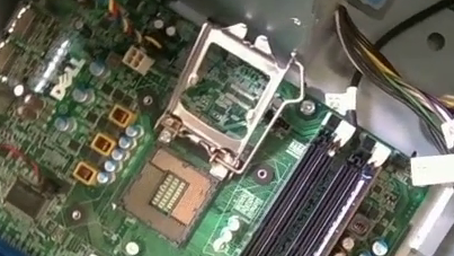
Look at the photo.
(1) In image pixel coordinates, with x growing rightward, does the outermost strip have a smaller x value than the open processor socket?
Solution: No
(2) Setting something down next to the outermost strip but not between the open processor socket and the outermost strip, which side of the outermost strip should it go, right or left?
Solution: Right
